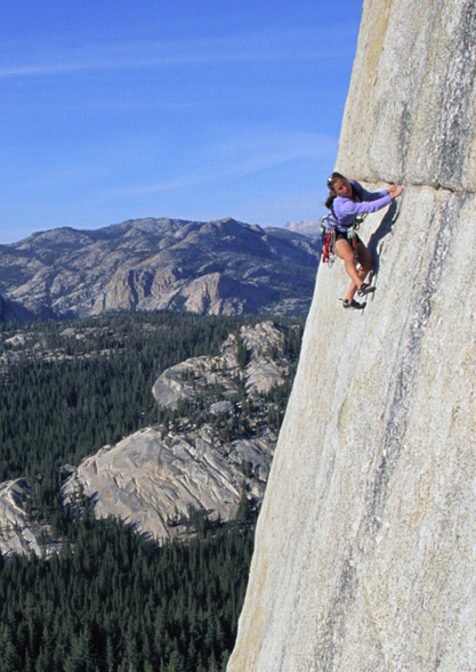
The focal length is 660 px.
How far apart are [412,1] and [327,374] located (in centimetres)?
699

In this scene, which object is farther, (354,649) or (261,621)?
(261,621)

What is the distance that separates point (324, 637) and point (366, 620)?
4.43ft

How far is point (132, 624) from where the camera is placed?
2494 inches

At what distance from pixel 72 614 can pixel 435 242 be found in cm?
6599

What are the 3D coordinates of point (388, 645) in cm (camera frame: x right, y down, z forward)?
(210, 432, 938)

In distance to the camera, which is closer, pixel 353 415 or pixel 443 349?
pixel 443 349

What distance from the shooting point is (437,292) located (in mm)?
9707

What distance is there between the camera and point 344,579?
1082 cm

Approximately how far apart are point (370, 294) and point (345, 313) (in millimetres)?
1306

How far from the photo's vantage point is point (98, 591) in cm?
7319

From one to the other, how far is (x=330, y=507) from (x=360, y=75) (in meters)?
8.77

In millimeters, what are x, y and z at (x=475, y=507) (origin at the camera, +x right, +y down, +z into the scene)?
(2907, 2097, 8266)

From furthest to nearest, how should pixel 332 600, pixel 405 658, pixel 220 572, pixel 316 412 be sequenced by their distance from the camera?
pixel 220 572
pixel 316 412
pixel 332 600
pixel 405 658

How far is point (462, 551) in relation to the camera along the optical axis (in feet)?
27.3

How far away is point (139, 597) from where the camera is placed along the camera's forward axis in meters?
72.0

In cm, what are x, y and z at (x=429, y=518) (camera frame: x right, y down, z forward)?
(257, 245, 902)

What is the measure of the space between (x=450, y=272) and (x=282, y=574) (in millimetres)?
8015

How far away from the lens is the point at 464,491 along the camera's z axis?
27.9 ft

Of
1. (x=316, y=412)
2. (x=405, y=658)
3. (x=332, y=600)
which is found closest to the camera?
(x=405, y=658)

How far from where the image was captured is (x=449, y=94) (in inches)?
384

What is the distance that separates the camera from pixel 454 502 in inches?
338

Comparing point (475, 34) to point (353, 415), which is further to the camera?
point (353, 415)
